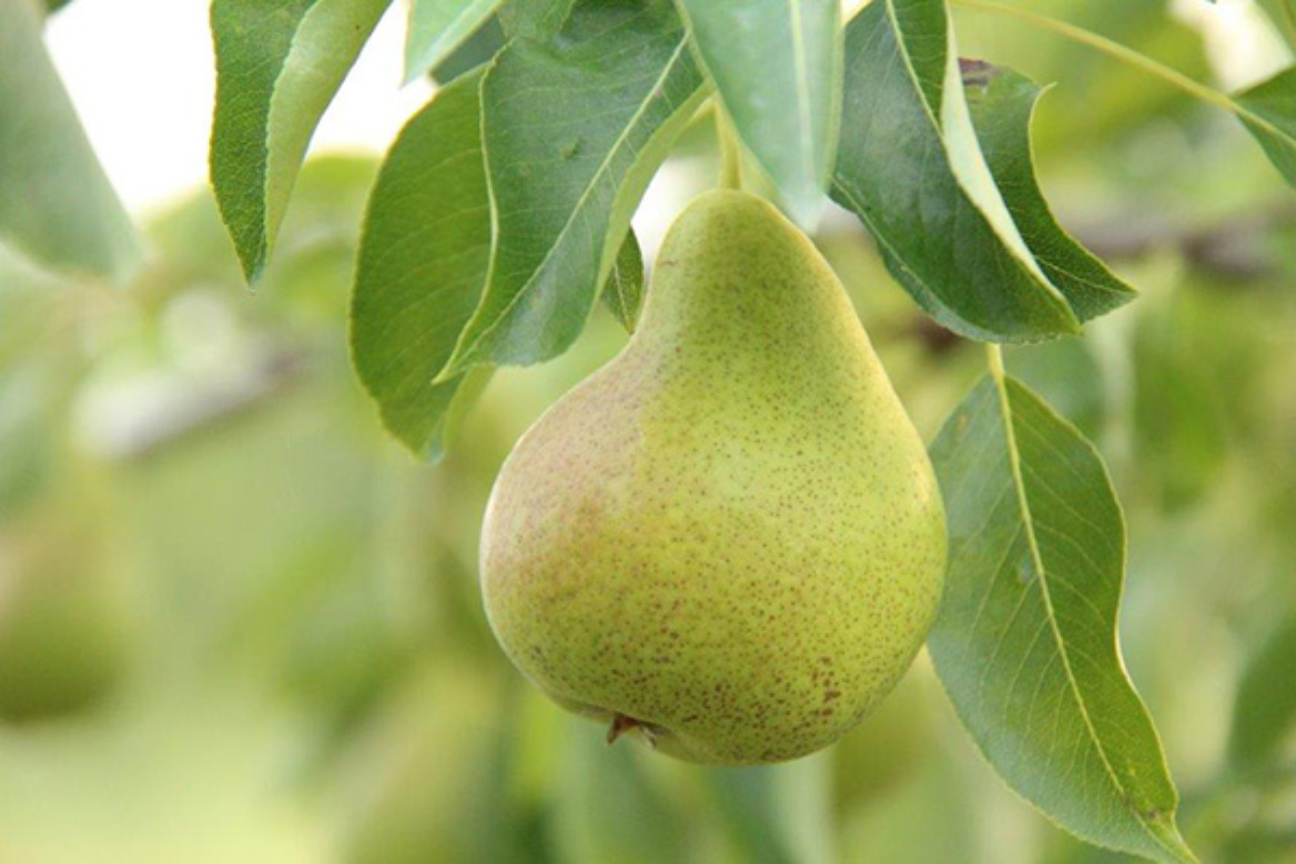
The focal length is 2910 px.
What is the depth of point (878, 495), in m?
0.465
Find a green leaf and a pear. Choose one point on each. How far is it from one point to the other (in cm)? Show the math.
Green leaf: at (424, 264), depth ≈ 48.8 cm
Pear: at (722, 510), depth ≈ 45.2 cm
Difference across the image ≈ 6.3 cm
Depth difference = 48.8 - 45.2 = 3.6 cm
Straight-line distance = sqrt(difference across the image^2 + depth difference^2) = sqrt(6.3^2 + 3.6^2) = 7.3 cm
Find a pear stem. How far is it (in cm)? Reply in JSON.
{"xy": [729, 152], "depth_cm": 52.2}
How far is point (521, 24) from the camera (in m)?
0.473
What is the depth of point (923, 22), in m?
0.463
